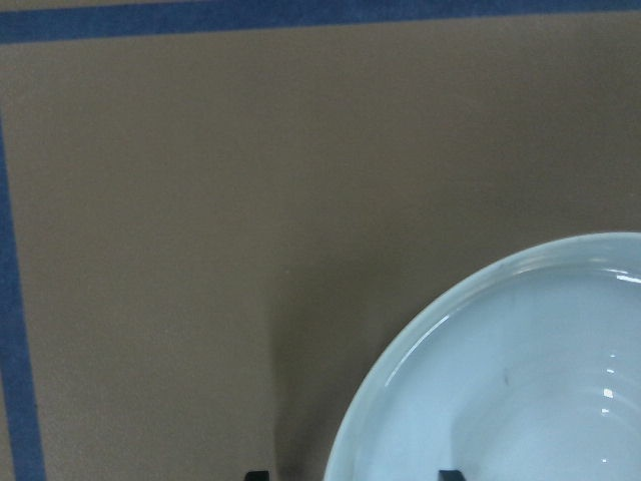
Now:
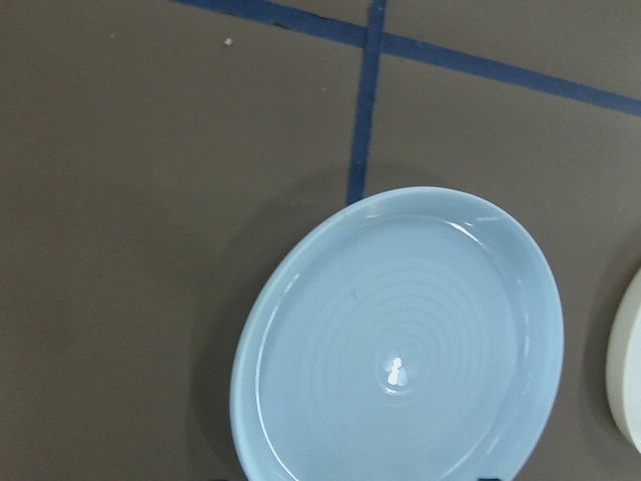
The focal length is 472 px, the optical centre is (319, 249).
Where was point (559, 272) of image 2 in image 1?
out of view
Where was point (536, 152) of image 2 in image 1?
out of view
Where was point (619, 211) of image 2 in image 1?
out of view
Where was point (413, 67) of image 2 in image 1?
out of view
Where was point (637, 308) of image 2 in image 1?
out of view
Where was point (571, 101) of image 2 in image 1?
out of view
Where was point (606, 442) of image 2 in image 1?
out of view
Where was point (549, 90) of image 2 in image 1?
out of view
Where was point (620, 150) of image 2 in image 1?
out of view
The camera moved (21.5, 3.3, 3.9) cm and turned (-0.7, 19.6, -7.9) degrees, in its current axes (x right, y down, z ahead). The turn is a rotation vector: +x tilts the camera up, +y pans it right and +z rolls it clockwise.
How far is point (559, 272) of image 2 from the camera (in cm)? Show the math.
Match in image 1: out of view, so can't triangulate
Estimated depth ≈ 29.6 cm
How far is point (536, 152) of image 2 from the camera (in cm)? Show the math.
Match in image 1: out of view, so can't triangulate
Estimated depth ≈ 27.8 cm
